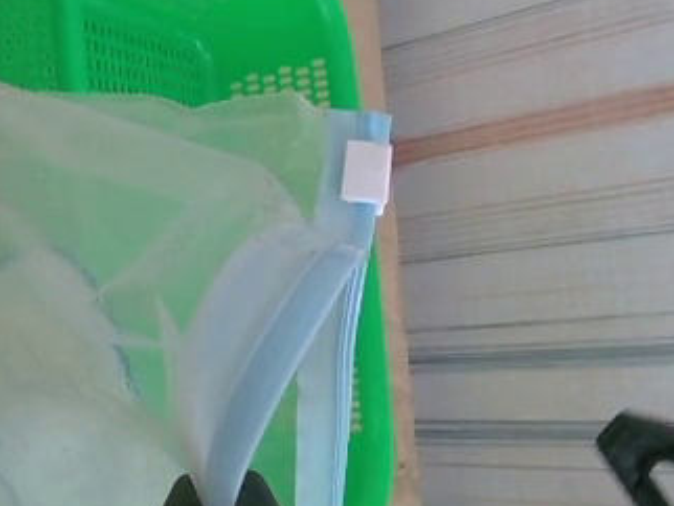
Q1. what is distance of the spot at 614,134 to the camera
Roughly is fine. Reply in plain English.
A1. It's 808 millimetres away.

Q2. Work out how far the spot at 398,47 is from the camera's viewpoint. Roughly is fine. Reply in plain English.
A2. 911 millimetres, roughly.

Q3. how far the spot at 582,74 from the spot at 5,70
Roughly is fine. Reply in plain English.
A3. They're about 597 millimetres apart.

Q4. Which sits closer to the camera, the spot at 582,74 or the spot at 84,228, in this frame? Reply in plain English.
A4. The closer one is the spot at 84,228.

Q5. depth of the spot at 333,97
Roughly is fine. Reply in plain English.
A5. About 546 millimetres.

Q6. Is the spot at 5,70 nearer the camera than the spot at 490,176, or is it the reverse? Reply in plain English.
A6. Pretty sure it's the spot at 5,70.

